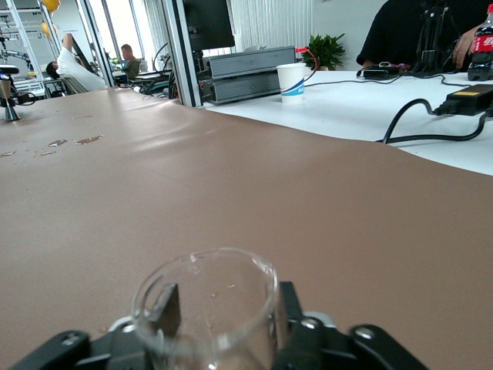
Q1. Left or right of the gripper: the cup located at 202,310?
A1. left

